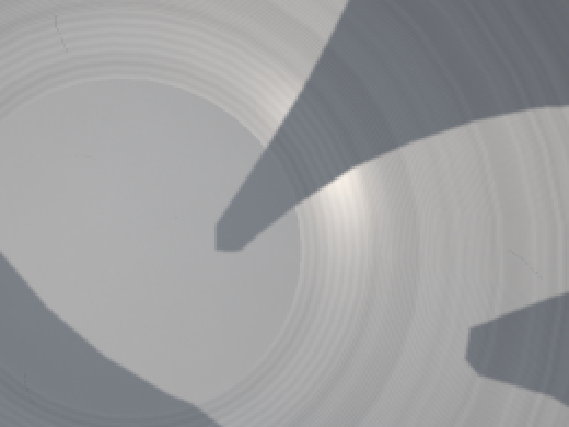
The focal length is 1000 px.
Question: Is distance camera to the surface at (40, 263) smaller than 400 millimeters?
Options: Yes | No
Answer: Yes

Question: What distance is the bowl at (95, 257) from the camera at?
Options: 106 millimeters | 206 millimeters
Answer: 206 millimeters

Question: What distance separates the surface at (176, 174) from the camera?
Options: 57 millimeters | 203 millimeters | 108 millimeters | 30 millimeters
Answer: 203 millimeters

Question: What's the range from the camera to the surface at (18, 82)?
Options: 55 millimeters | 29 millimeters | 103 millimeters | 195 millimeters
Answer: 195 millimeters

